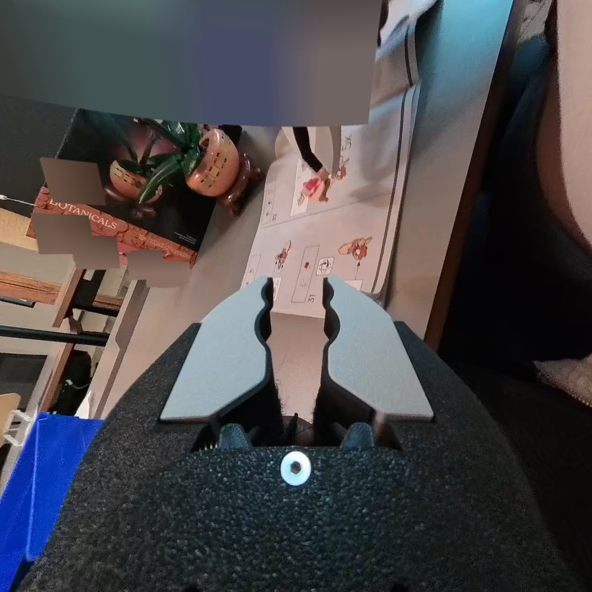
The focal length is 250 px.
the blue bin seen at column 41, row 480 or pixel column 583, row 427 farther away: the blue bin seen at column 41, row 480
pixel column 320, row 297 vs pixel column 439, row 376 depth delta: 132 mm
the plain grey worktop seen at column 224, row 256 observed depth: 347 mm
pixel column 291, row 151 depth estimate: 299 mm
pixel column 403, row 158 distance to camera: 188 mm
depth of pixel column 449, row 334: 193 mm
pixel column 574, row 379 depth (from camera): 142 mm
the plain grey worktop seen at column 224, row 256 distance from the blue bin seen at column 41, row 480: 311 mm
